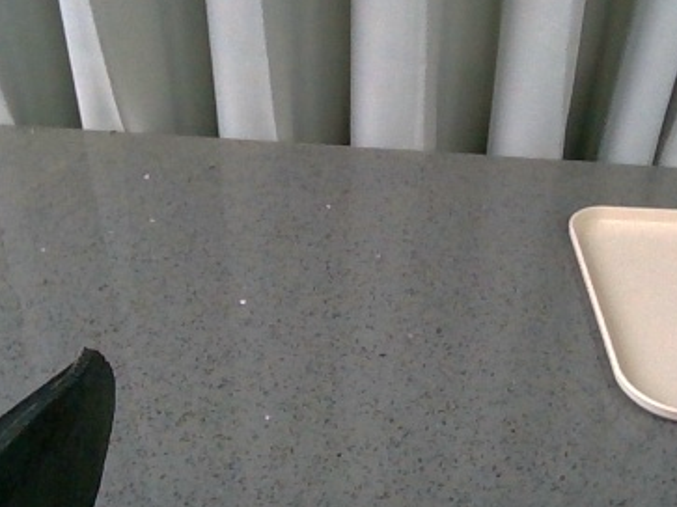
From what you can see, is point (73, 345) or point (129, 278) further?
point (129, 278)

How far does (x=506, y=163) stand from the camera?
0.692 metres

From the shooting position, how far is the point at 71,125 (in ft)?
2.494

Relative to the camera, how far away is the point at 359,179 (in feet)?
2.158

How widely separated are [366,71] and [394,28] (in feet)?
0.167

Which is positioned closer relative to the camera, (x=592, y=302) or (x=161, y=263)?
(x=592, y=302)

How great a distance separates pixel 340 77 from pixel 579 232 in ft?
0.871

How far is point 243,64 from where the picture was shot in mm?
662

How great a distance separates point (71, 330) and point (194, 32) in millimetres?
339

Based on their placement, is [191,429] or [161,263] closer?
[191,429]

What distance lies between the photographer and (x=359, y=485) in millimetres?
372

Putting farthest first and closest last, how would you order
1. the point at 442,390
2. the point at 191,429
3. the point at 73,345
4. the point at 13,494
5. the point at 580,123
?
1. the point at 580,123
2. the point at 73,345
3. the point at 442,390
4. the point at 191,429
5. the point at 13,494

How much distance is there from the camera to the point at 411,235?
22.65 inches

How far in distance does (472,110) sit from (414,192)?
124 millimetres

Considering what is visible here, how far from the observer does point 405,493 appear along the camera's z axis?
0.369m

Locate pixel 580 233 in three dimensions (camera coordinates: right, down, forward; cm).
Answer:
(18.9, -1.5, 57.8)

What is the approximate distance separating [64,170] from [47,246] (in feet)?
0.431

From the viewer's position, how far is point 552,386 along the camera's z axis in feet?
1.420

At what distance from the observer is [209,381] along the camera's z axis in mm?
434

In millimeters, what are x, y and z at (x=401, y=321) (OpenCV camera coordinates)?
(41, 44, 483)

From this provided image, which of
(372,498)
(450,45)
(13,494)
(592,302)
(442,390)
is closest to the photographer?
(13,494)

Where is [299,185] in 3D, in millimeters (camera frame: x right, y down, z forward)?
(-34, -59, 645)

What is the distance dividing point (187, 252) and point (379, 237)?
5.70 inches
